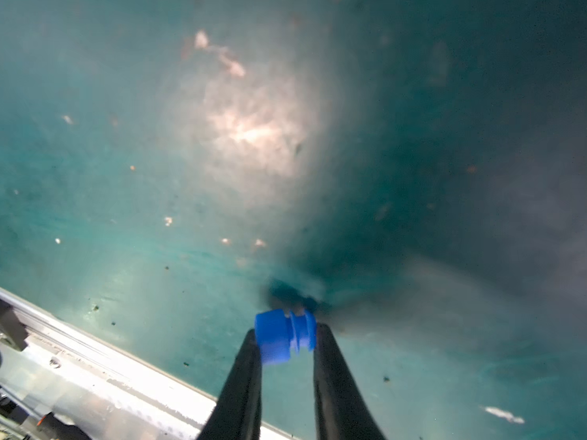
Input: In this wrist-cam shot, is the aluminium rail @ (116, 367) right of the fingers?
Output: no
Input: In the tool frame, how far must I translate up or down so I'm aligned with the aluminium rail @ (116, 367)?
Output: down 10.9 cm
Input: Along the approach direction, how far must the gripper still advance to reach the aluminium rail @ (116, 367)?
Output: around 6.0 cm
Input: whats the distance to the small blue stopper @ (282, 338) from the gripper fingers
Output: around 1.4 cm
